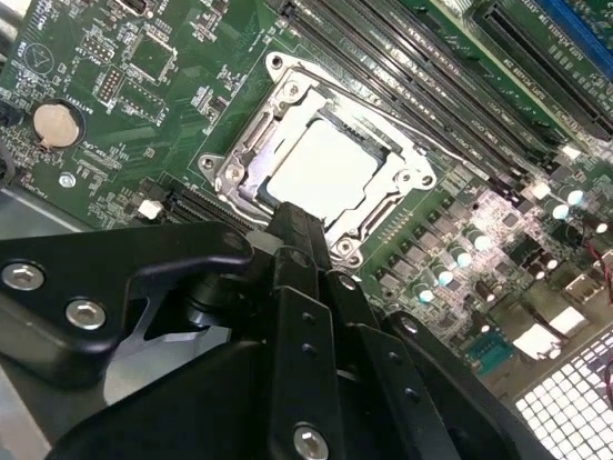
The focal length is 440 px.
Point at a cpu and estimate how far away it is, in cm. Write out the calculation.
Pixel: (328, 171)
Opposite edges: (291, 151), (358, 203)
Apparent size = √((358 - 291)² + (203 - 151)²) = 85 px
True size ≈ 4.3 cm
Distance = focal length × true size / apparent size = 440 × 4.3 / 85 = 22.3 cm
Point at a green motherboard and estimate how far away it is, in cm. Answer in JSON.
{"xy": [123, 111], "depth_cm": 20.3}
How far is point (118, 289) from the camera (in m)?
0.08
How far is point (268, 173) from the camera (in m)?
0.21
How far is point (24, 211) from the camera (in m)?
0.21
